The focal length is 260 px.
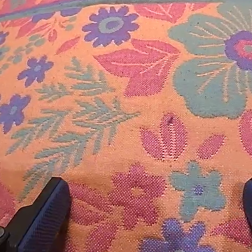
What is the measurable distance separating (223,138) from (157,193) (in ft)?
0.154

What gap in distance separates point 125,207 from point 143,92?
0.073 m

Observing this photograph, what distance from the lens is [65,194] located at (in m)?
0.117

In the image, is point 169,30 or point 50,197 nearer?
point 50,197

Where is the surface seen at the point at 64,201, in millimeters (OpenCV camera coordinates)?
(-30, 36, 116)

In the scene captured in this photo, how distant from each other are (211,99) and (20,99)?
0.131m

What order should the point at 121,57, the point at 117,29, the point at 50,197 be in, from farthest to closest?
the point at 117,29 → the point at 121,57 → the point at 50,197

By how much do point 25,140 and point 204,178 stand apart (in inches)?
4.21

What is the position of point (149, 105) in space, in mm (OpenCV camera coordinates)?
(14, -12, 153)

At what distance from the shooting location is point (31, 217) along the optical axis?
89 millimetres

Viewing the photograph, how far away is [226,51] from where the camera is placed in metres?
0.168

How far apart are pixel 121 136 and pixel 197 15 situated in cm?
12.9

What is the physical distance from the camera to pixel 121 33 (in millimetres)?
200

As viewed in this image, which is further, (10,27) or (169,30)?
(10,27)

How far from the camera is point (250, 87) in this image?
0.482ft

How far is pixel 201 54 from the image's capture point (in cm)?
17.2

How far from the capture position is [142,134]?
5.58 inches

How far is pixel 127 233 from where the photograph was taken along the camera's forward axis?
4.43 inches

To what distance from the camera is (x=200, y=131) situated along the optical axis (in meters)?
0.137

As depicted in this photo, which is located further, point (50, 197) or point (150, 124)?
point (150, 124)

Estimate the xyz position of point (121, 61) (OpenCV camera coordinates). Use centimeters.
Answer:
(-0.4, -4.6, 17.9)

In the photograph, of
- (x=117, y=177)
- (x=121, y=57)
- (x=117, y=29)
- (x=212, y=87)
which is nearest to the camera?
(x=117, y=177)

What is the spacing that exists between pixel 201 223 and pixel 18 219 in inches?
3.10
